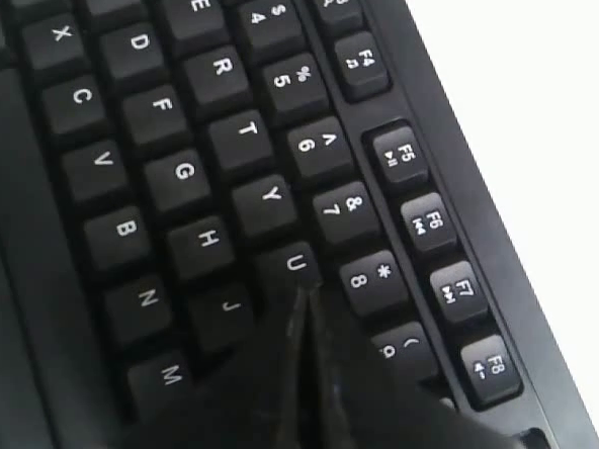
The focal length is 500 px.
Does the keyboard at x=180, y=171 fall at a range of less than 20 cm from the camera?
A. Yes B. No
A
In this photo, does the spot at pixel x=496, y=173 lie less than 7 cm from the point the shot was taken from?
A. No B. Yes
A
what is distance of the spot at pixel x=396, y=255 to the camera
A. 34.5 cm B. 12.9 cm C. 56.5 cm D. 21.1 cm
B
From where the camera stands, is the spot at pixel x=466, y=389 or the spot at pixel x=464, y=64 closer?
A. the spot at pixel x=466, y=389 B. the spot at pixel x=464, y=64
A
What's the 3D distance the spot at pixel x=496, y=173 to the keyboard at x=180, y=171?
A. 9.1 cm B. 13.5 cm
A
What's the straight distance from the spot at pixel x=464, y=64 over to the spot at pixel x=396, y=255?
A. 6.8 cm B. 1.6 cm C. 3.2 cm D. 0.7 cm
A
